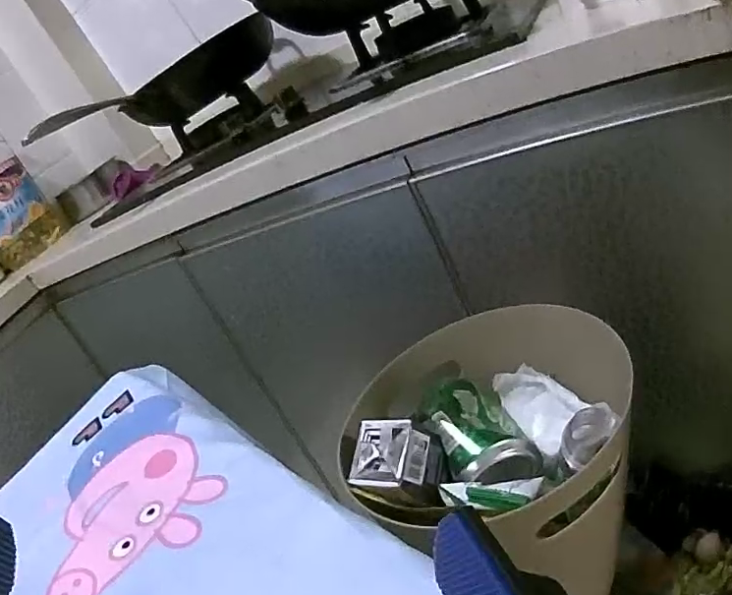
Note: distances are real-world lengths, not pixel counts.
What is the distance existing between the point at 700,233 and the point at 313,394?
1.918 feet

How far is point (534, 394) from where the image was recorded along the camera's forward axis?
0.427 meters

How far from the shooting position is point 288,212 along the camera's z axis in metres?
0.706

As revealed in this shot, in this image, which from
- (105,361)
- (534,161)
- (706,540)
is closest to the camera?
(534,161)

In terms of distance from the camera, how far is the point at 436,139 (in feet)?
1.910

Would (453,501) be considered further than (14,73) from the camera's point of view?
No

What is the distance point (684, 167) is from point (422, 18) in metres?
0.425

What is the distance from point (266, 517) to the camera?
34.7cm

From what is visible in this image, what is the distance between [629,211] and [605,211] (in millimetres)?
24

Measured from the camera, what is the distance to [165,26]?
1.199m

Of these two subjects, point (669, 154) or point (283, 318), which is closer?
point (669, 154)

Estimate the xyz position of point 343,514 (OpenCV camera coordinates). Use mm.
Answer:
(-10, 120, 321)

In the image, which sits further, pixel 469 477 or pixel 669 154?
pixel 669 154

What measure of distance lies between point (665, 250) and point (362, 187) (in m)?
0.325

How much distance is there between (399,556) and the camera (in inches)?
11.23

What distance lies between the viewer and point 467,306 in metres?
0.682

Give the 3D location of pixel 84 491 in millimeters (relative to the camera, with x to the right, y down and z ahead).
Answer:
(-240, 167, 460)

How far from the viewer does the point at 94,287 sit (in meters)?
0.951

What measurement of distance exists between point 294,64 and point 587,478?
1.063 meters

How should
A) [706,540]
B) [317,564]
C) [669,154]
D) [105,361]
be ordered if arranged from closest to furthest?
[317,564]
[669,154]
[706,540]
[105,361]

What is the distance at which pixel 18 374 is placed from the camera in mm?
945

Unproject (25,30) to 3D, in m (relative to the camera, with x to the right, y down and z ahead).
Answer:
(-0.782, -0.682, 1.200)

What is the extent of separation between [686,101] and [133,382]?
598mm
